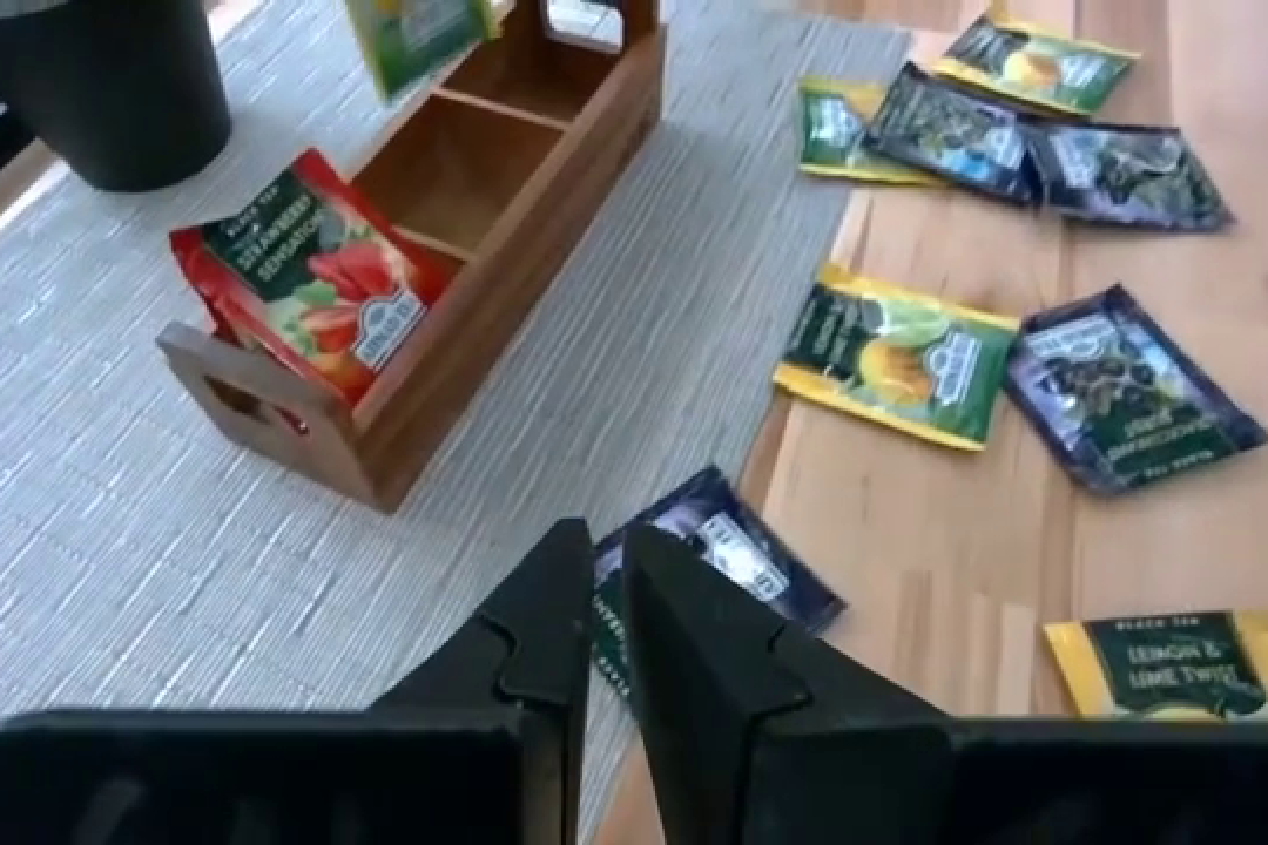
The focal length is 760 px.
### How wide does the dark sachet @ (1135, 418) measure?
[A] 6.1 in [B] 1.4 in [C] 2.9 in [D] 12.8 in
[C] 2.9 in

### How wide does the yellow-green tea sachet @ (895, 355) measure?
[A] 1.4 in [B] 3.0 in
[B] 3.0 in

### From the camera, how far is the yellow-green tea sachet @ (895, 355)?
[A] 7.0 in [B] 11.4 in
[B] 11.4 in

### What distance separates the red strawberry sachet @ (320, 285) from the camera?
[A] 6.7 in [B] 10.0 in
[B] 10.0 in

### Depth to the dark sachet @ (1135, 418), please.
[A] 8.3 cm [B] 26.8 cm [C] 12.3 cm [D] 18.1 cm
[B] 26.8 cm

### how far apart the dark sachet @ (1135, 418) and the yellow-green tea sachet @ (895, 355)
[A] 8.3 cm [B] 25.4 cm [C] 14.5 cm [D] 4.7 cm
[A] 8.3 cm

